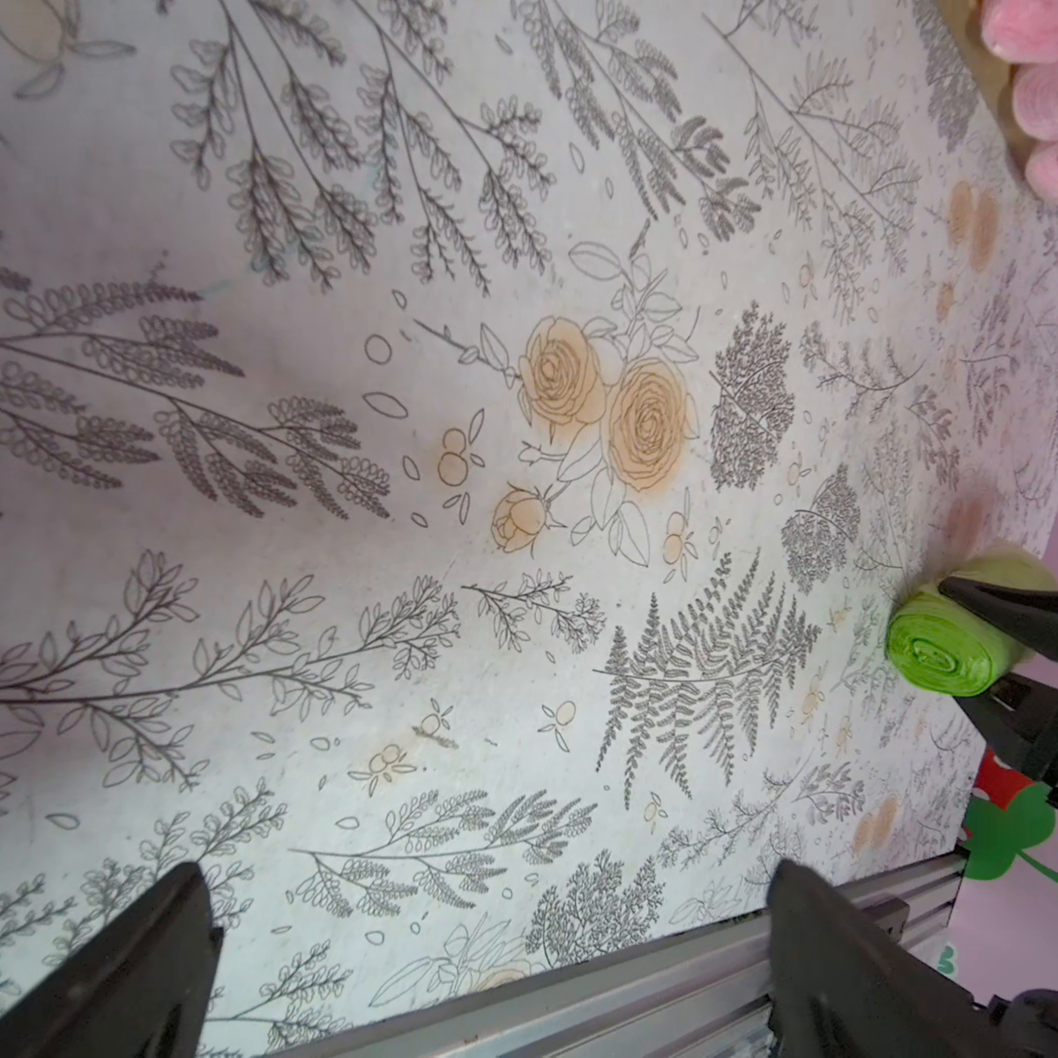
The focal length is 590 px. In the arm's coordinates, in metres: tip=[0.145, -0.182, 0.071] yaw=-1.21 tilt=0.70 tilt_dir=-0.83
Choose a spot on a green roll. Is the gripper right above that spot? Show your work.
Green roll: pixel (948, 651)
Going straight down, the gripper lands at: (342, 723)
Error right in the image ≈ 0.336 m
Error up in the image ≈ -0.058 m, ignoring height (the point only appears above the landing spot because of the viewpoint)
Image right, in the arm's axes = (cos(yaw), sin(yaw)) = (cos(-1.21), sin(-1.21)) = (0.353, -0.936)
Image up, in the arm's axes = (-sin(yaw), cos(yaw)) = (0.936, 0.353)
Move = error right × image right + error up × image up = 0.336 × (0.353, -0.936) + (-0.058) × (0.936, 0.353) = (0.064, -0.335) m
New position = tip + move = (0.145, -0.182) + (0.064, -0.335) = (0.209, -0.517) m
Distance to move = √(0.064² + (-0.335)²) = 0.341 m
Lined up (within 0.02 m)? 0.341 ≥ 0.02, so no
